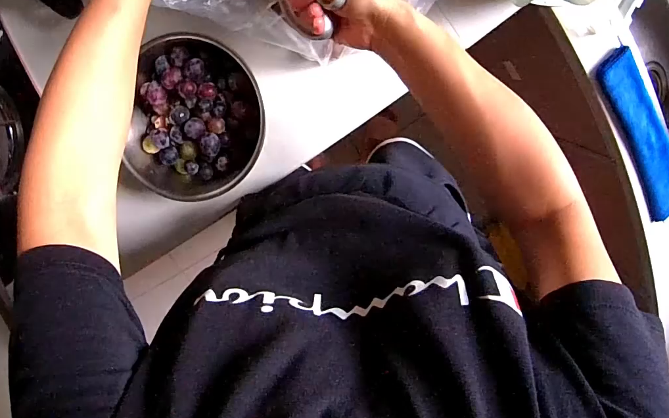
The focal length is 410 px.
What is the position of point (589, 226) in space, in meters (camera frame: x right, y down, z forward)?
(0.186, 0.020, 0.251)

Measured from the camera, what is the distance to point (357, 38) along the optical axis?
312 mm

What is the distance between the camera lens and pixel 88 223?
8.46 inches

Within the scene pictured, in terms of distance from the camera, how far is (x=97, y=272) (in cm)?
20.6

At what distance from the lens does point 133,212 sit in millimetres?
481

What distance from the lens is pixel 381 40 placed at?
0.994 ft

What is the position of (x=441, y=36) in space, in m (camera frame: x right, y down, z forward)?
(0.087, -0.127, 0.284)

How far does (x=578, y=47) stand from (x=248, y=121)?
458 mm

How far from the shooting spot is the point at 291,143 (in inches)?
19.46

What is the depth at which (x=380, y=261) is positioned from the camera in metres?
0.29

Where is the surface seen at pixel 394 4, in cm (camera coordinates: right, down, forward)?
(5.2, -15.4, 28.3)

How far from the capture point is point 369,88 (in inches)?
19.06

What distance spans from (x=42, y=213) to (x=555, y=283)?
12.72 inches

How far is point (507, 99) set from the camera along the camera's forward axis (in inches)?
11.04
